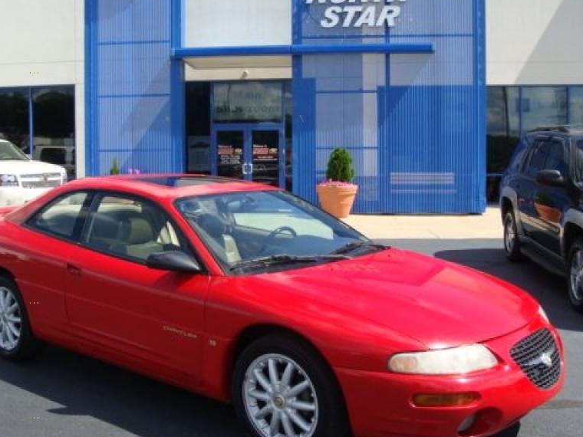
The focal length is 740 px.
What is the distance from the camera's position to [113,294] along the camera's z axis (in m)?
4.59

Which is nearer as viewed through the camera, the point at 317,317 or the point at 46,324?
the point at 317,317

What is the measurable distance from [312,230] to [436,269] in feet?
2.96

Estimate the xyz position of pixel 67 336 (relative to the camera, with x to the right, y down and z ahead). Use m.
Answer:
(-1.52, 0.80, 4.96)

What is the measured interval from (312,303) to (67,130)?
60.3 feet

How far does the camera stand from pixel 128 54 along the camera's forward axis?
18355 mm

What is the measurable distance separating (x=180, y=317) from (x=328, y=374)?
3.30 feet

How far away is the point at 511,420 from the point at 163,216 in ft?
7.72

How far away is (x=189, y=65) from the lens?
64.5 feet

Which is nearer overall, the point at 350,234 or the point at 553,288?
the point at 350,234

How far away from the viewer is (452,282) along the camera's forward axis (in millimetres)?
4417

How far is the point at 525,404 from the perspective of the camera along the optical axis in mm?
3668

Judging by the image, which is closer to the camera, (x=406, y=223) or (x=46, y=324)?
(x=46, y=324)

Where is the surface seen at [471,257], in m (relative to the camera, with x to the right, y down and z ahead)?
(2.66, 0.57, 11.03)

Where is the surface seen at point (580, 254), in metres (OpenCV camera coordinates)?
(2.78, 0.34, 7.21)

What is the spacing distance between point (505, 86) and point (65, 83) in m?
12.0

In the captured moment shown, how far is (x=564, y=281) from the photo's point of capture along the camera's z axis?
899cm

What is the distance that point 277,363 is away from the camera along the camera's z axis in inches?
150

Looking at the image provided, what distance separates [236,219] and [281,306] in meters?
1.18

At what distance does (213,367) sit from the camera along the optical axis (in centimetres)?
407

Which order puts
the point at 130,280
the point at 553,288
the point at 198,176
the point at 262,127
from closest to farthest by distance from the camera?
the point at 130,280, the point at 198,176, the point at 553,288, the point at 262,127

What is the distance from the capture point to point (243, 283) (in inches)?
161

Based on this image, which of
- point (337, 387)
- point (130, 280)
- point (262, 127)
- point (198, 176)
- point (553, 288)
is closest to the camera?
point (337, 387)
